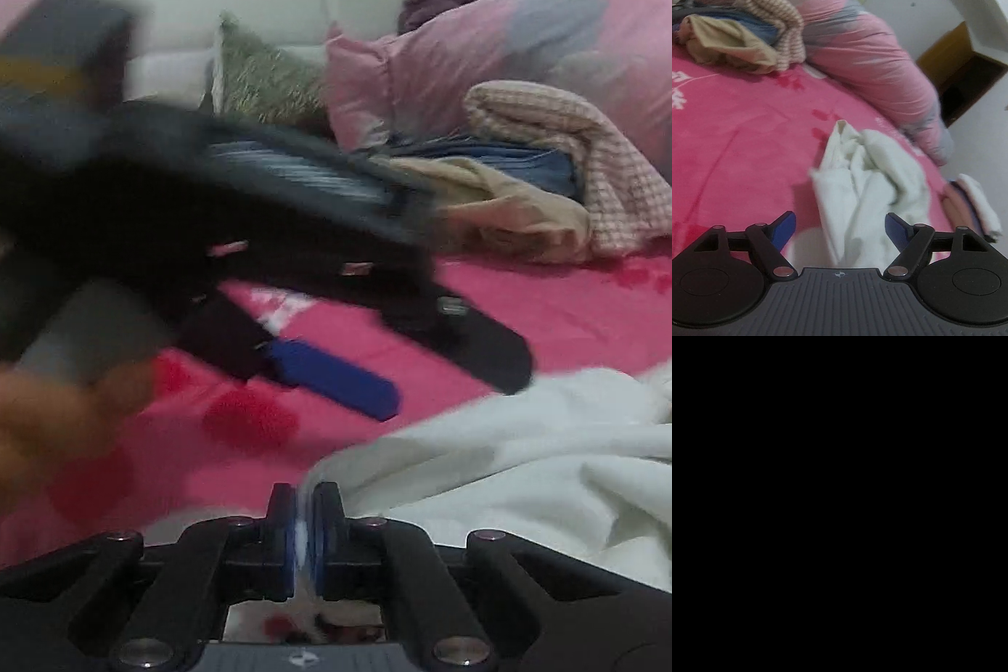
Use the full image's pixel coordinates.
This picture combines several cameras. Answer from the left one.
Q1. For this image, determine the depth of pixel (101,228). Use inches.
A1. 4.9 inches

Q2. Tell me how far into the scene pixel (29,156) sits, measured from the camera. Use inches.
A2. 4.4 inches

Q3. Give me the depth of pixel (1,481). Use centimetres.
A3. 12.9 centimetres

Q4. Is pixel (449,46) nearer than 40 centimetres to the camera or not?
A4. no

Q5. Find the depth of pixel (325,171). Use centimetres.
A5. 11.3 centimetres

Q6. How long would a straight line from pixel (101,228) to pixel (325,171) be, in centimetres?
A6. 5.8 centimetres

